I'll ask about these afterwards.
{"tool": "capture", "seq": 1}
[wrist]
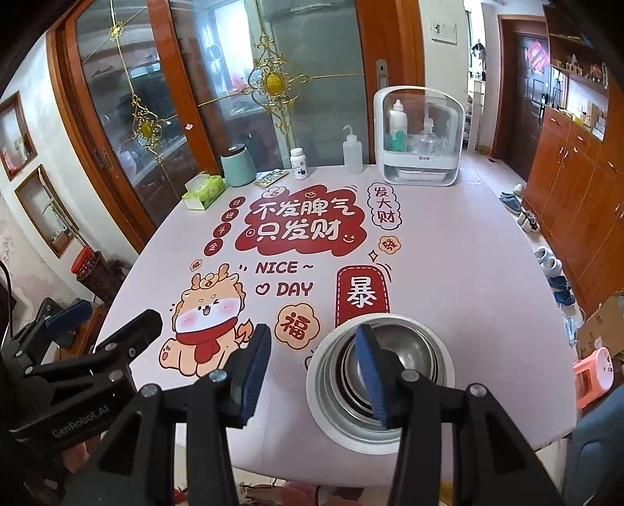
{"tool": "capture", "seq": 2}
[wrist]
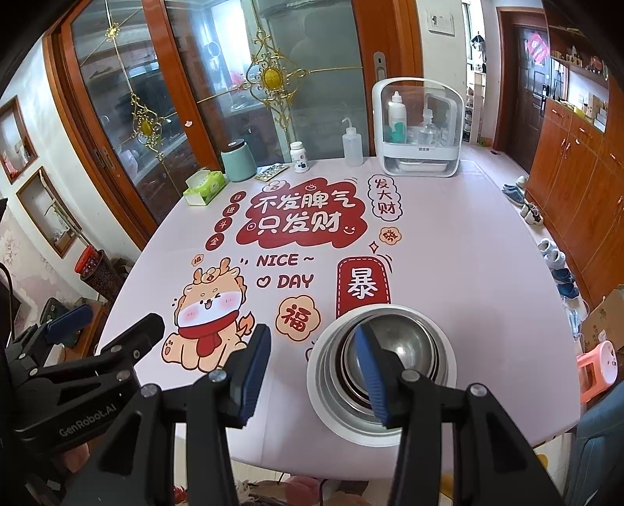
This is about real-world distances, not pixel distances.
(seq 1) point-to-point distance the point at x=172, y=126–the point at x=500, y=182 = 290.9 cm
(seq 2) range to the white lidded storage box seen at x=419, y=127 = 54.6 cm
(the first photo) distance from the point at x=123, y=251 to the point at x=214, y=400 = 180.3 cm
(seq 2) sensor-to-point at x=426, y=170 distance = 61.6 cm
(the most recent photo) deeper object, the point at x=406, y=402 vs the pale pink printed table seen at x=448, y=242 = the pale pink printed table seen at x=448, y=242
